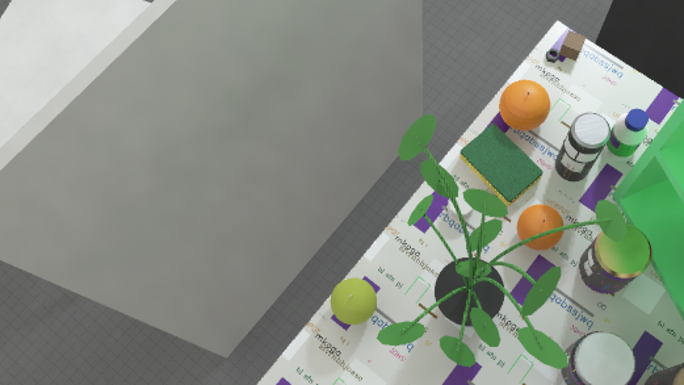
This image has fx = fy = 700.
> How far is the jar located at <599, 364> away from the can located at <615, 260>? Measure in centimeters.
13
> Estimate how far from the lens the can located at <615, 260> is. Measure in centimeters.
87
> From where this photo was taken, how far away is the jar located at <599, 364>? Measure in centimeters.
84
